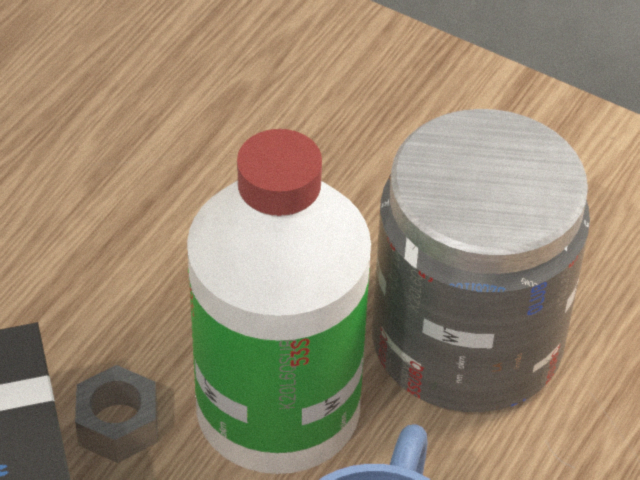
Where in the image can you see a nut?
(109,394)

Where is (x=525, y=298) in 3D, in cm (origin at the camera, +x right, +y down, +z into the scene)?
(7.8, 2.2, 69.6)

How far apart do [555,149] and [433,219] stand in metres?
0.061

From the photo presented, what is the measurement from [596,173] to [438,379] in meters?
0.160

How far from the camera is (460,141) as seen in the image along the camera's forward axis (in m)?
0.711

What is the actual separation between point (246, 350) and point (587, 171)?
239 millimetres

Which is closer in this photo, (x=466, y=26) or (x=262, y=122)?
(x=262, y=122)

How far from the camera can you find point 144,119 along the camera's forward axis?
861 millimetres

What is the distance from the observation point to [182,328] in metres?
0.782

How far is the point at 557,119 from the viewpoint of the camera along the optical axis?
86.6 cm

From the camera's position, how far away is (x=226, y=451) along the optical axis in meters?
0.735

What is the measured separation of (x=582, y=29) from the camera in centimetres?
99.3

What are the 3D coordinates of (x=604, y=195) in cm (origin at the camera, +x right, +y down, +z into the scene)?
(13.0, -2.0, 83.6)

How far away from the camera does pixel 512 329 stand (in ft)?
2.325

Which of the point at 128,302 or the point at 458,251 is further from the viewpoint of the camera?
the point at 128,302

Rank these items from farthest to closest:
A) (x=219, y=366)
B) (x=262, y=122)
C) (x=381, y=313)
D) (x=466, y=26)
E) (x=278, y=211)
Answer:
(x=466, y=26), (x=262, y=122), (x=381, y=313), (x=219, y=366), (x=278, y=211)

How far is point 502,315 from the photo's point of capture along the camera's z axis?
70.0 centimetres

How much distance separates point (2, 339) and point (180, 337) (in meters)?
0.111
